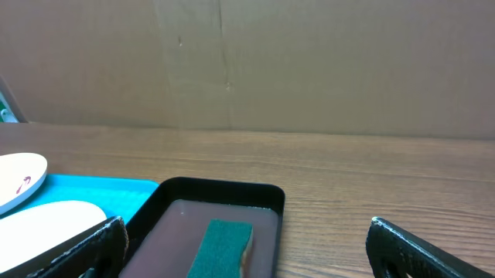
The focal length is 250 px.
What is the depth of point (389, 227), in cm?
8.2
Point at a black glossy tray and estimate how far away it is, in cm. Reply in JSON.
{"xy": [189, 201], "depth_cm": 39.2}
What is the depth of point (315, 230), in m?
0.331
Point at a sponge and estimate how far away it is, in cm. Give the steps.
Location: (219, 262)
Opposite edges: (200, 245), (246, 258)
Size in the image = sqrt((246 - 200)**2 + (258 - 245)**2) = 48 px
Actual size ~ 5.3 cm
Depth = focal length * actual size / size in the image = 250 * 5.3 / 48 = 27.6 cm
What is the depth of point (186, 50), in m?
0.584
